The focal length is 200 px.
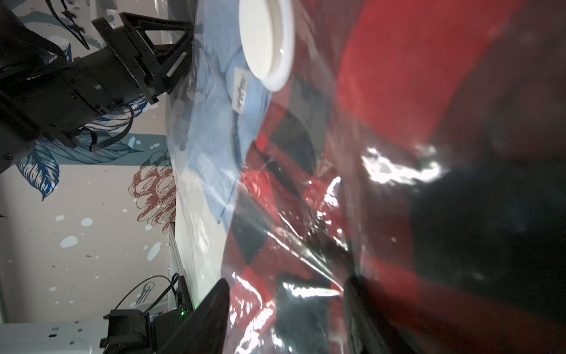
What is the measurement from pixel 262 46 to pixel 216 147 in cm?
12.1

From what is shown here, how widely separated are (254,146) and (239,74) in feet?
0.178

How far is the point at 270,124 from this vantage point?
0.120m

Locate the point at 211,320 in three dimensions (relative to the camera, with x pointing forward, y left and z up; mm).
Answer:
(77, 28, -53)

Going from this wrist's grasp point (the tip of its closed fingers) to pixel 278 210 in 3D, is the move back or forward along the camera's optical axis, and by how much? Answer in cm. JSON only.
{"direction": "forward", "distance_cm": 2.6}

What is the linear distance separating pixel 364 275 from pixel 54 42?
65.8 centimetres

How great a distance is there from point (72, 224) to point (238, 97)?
2.151 ft

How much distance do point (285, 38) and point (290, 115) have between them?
0.032 metres

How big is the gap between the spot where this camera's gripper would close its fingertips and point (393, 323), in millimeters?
46

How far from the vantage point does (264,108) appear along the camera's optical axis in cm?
12.3

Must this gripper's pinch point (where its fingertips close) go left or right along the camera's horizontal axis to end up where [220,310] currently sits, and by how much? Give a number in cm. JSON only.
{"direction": "left", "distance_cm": 2.8}

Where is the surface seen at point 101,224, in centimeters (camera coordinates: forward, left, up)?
(55.2, 50.5, -12.7)

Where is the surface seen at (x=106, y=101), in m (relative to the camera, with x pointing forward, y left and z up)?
(0.231, 0.205, 0.081)

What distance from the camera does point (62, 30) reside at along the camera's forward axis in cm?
40.2

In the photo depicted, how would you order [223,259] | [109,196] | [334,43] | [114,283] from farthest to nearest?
[114,283] > [109,196] > [223,259] > [334,43]

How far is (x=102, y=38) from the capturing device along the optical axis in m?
0.208

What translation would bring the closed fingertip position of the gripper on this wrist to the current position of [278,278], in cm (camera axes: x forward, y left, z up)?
(3.1, 0.3, -1.0)

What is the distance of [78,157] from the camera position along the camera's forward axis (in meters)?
0.480

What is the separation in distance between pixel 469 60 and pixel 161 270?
2.790 ft

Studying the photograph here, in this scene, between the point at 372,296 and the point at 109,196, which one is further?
the point at 109,196

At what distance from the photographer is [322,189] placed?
0.095m

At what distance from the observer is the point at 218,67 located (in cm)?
18.7

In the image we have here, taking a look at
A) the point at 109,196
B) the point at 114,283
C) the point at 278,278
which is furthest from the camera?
the point at 114,283

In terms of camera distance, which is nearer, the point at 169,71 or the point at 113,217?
the point at 169,71

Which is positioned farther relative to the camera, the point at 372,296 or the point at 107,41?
the point at 107,41

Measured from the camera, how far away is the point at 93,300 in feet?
1.989

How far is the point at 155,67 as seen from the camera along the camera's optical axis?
232mm
